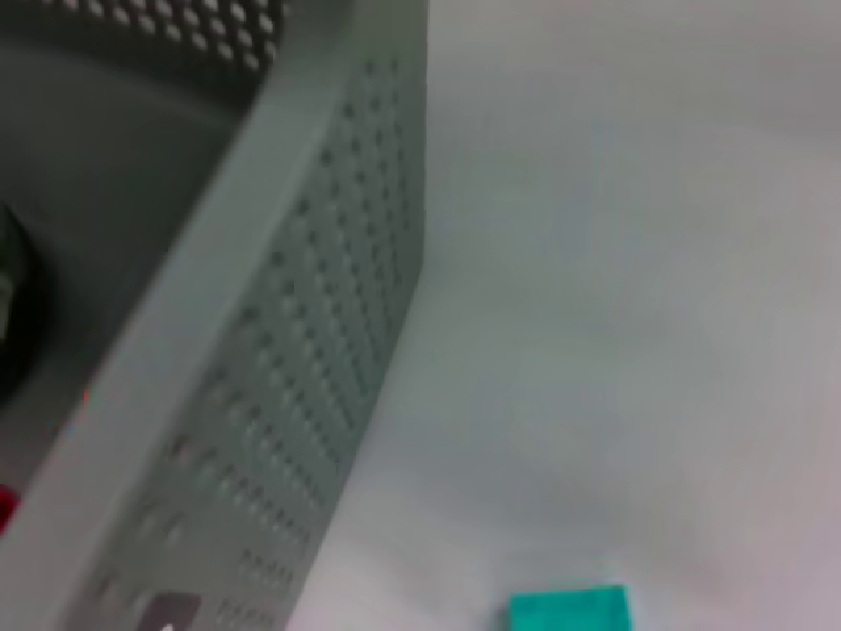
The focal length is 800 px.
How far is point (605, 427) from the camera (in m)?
0.24
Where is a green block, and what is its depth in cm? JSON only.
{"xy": [599, 607], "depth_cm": 21.4}
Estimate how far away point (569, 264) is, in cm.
26.3
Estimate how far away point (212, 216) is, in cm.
10.1
